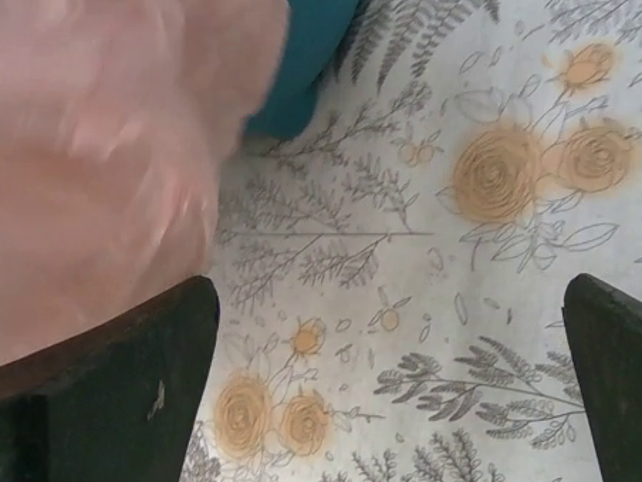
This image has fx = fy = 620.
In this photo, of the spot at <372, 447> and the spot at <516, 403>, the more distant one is the spot at <372, 447>.
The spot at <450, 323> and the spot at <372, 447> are 6.2 cm apart.
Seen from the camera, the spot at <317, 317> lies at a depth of 29.5 cm.
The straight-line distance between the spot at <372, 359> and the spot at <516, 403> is 6.8 cm.
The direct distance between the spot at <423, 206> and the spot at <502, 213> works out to 3.8 cm.
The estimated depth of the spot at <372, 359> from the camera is 26.9 cm.
